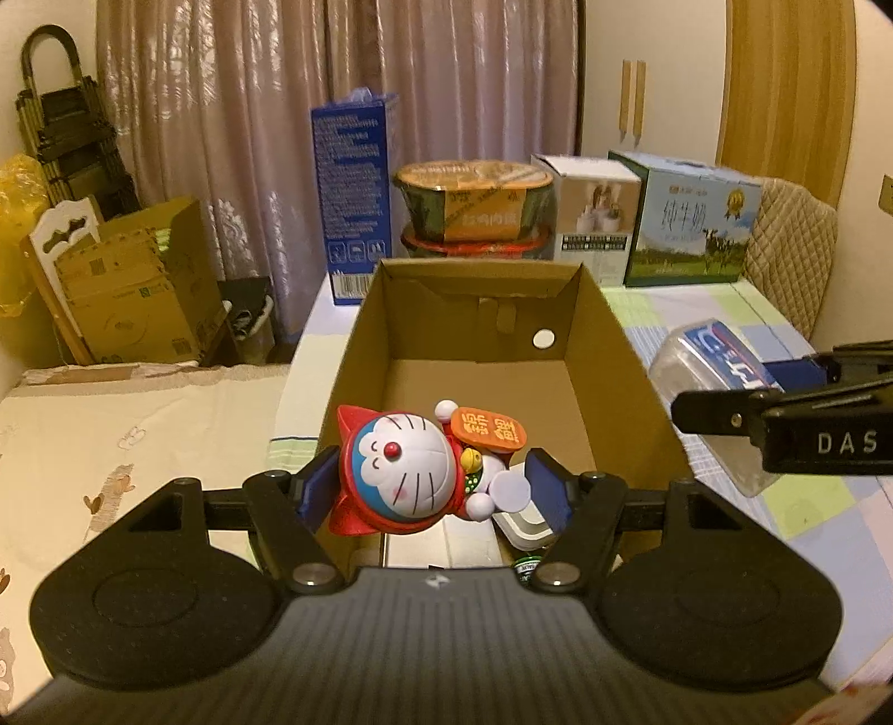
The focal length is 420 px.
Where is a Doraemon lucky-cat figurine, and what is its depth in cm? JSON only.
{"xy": [411, 472], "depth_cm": 12.6}
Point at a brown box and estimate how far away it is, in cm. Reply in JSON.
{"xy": [441, 328], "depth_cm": 45.3}
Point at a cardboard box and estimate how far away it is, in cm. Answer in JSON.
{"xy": [696, 209], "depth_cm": 53.8}
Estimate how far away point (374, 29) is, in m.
1.069
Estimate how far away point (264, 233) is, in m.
1.524
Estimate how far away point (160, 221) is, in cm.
84.4
